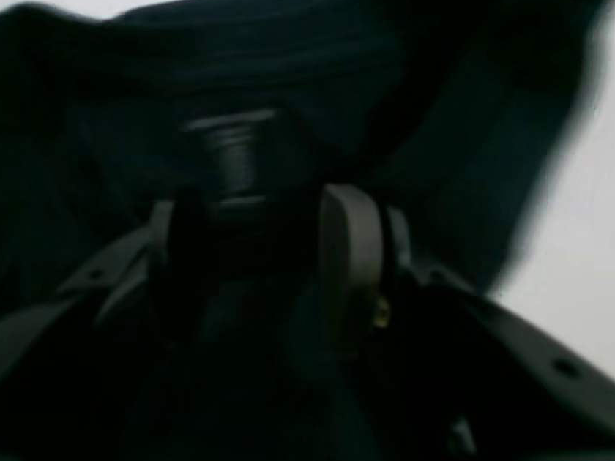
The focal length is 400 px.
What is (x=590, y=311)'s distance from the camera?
141mm

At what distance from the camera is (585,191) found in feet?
0.45

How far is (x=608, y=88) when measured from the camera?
0.13m

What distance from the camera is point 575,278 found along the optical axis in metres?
0.14

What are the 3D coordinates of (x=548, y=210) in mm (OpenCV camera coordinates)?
(75, -6, 131)

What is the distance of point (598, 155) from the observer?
5.28 inches

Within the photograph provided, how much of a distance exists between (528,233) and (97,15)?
19.9 cm

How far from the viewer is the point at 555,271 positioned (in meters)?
0.14

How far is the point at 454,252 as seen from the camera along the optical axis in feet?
0.42

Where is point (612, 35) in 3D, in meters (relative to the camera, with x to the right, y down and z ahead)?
(0.092, -0.059, 0.128)

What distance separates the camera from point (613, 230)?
137mm

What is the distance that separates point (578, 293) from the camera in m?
0.14

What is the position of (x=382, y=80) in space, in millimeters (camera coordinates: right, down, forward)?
(24, -48, 131)
